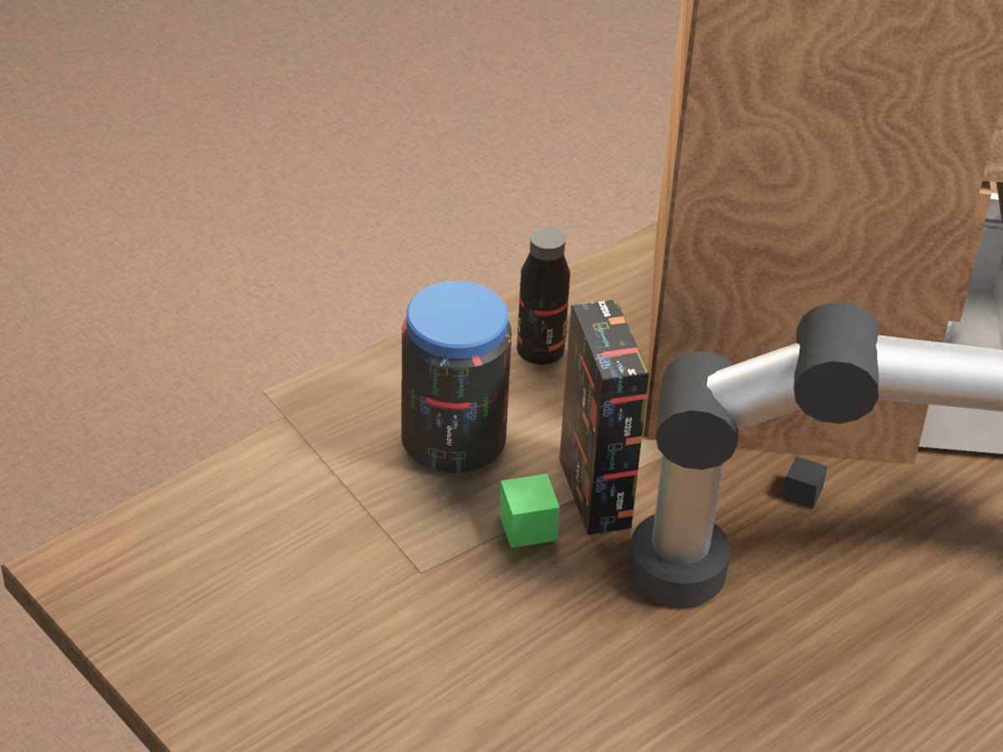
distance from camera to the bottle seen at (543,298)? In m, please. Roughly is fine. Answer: 1.8 m
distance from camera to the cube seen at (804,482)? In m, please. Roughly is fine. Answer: 1.7 m
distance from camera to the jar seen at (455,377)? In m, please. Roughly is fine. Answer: 1.6 m
